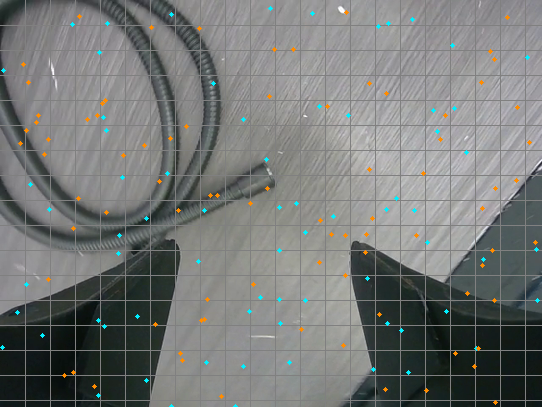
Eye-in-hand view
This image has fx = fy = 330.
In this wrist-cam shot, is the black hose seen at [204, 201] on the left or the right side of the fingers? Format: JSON {"value": "left"}
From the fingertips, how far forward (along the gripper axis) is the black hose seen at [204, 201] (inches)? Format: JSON {"value_in": 3.5}
